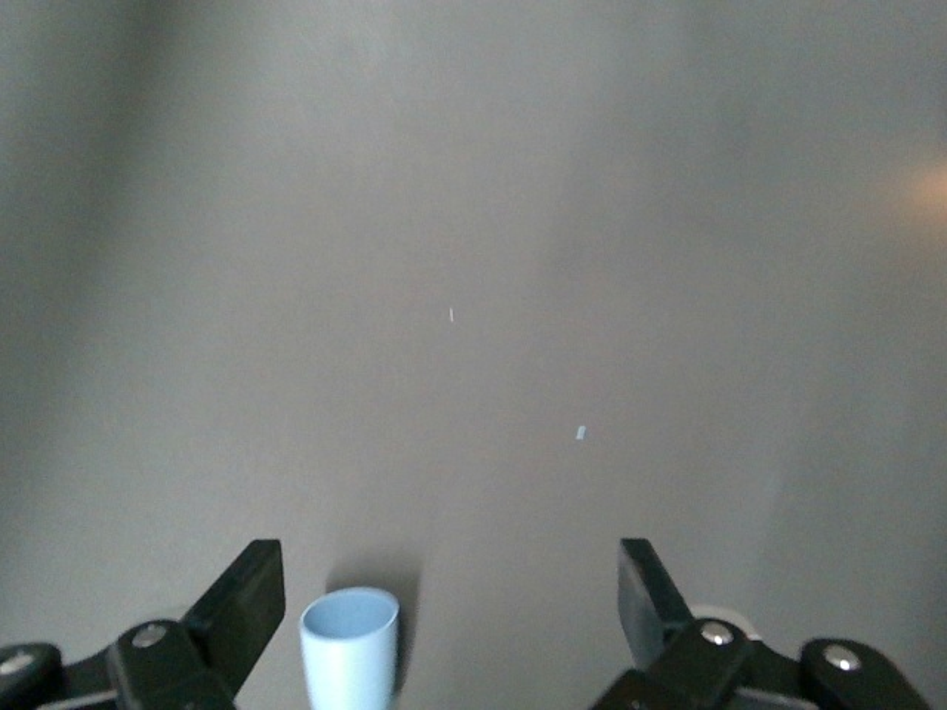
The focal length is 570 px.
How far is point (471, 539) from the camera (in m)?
0.52
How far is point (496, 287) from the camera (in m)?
0.51
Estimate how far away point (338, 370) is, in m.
0.50
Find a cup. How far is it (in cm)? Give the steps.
Pixel: (351, 651)
Opposite edges: (301, 647), (398, 647)
Size in the image = 398 - 301 = 97 px
Real size ≈ 8.1 cm
Distance = focal length × real size / size in the image = 570 × 8.1 / 97 = 47.6 cm
